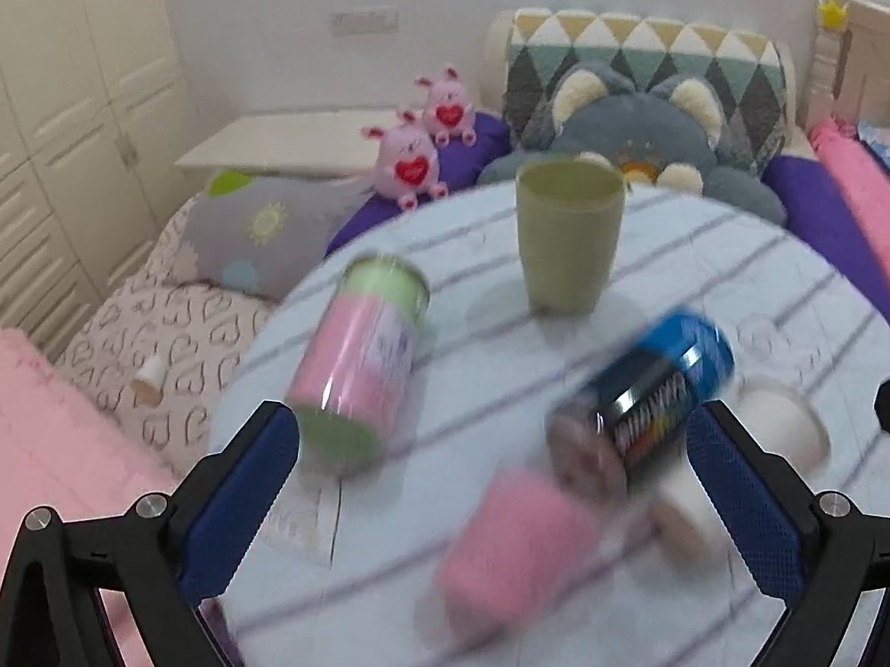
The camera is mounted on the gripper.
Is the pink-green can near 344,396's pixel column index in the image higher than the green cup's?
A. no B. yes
A
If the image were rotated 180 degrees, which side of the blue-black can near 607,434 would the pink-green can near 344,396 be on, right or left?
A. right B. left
A
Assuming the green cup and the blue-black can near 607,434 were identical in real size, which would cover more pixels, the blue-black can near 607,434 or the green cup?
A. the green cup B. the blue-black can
B
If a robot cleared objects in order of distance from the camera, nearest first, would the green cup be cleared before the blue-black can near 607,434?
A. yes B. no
B
